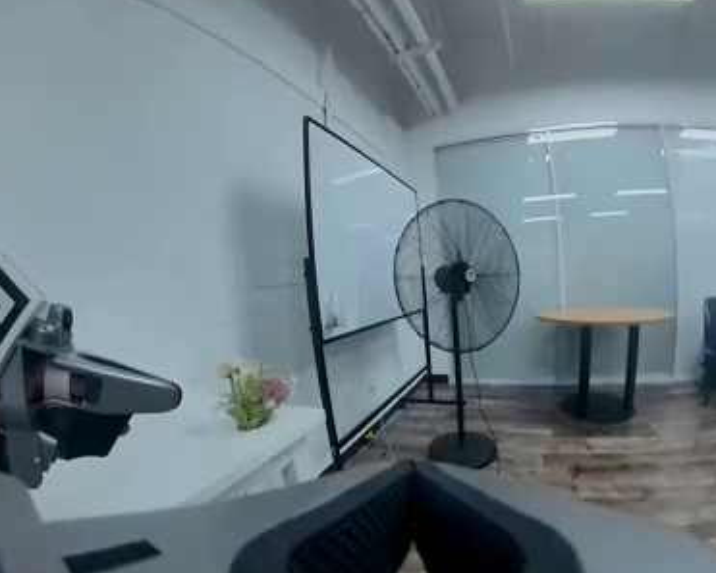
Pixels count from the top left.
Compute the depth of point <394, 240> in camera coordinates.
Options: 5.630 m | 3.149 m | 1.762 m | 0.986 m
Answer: 1.762 m
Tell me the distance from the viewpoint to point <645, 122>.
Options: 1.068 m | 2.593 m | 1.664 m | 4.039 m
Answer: 1.664 m
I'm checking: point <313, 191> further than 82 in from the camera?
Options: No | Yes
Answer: No
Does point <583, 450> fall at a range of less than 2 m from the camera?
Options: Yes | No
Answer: Yes
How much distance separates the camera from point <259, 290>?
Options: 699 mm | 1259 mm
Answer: 1259 mm
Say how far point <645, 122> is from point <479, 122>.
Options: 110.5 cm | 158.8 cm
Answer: 158.8 cm
